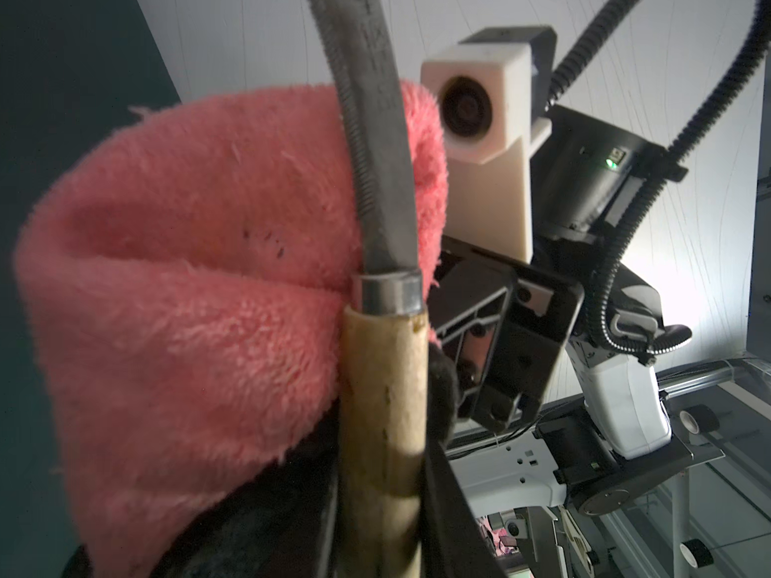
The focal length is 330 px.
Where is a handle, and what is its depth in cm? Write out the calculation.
Pixel: (393, 386)
Endpoints: (340, 442), (424, 444)
Size in the image = sqrt((424 - 340)^2 + (444 - 442)^2) = 84 px
True size ≈ 1.7 cm
Depth = focal length * true size / size in the image = 330 * 1.7 / 84 = 6.7 cm
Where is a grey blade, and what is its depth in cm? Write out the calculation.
Pixel: (344, 3)
Endpoints: (344, 128), (404, 116)
Size in the image = sqrt((404 - 344)^2 + (128 - 116)^2) = 61 px
True size ≈ 1.1 cm
Depth = focal length * true size / size in the image = 330 * 1.1 / 61 = 6.0 cm
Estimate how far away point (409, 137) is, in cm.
6.6
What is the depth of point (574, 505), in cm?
37.8
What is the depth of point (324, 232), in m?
0.067
